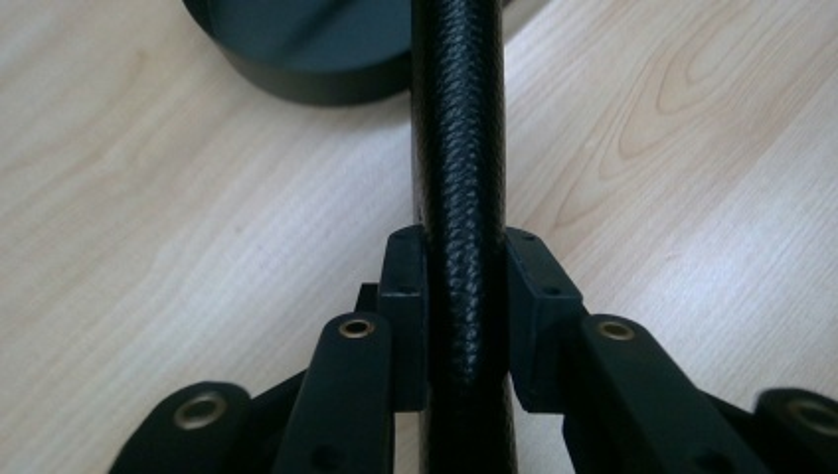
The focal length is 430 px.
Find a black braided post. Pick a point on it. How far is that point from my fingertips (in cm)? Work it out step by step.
Where the fingertips would meet: at (456, 265), depth ≈ 11.4 cm
Black braided post: at (457, 46), depth ≈ 10.2 cm
Ahead = object depth - fingertip depth = 10.2 - 11.4 = -1.2 cm
Right of the fingertips ≈ -0.1 cm
Down from the fingertips ≈ -5.3 cm
Distance = √(ahead² + right² + down²) = √((-1.2)² + (-0.1)² + (-5.3)²) = 5.4 cm
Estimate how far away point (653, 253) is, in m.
0.188
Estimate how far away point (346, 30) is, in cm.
22.3
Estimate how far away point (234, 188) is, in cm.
20.7
